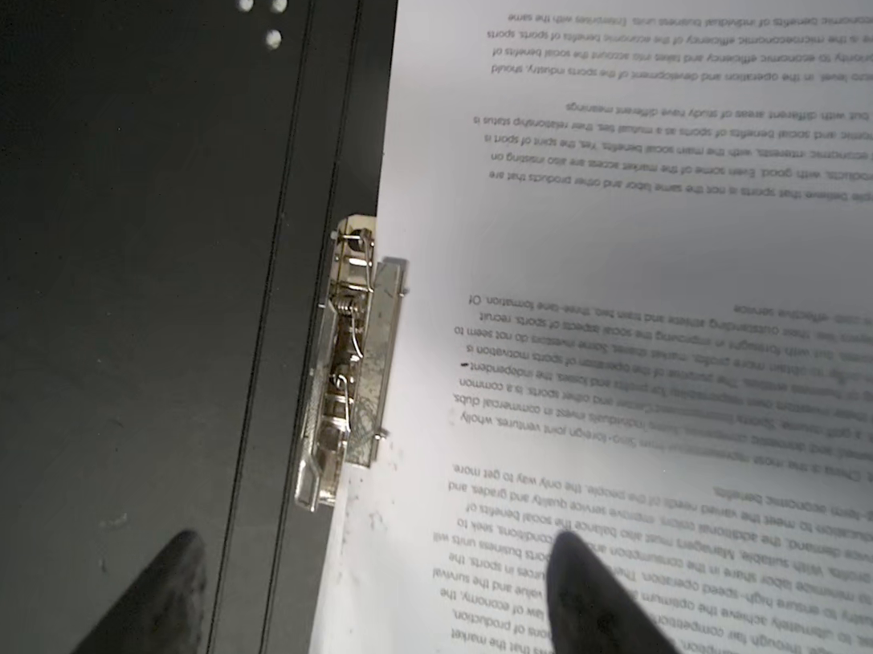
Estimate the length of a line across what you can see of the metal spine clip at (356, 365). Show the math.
Actual size ≈ 3.0 cm
Edges: (309, 359), (388, 369)
Apparent size = √((388 - 309)² + (369 - 359)²) = 80 px
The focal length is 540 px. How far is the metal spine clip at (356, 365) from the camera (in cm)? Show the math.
Depth = focal length × actual size / apparent size = 540 × 3.0 / 80 = 20.2 cm
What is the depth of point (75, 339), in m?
0.22
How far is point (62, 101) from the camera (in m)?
0.24
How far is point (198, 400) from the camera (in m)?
0.21
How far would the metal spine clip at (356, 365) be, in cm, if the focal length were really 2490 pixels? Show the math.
Depth = focal length × actual size / apparent size = 2490 × 3.0 / 80 = 93.4 cm
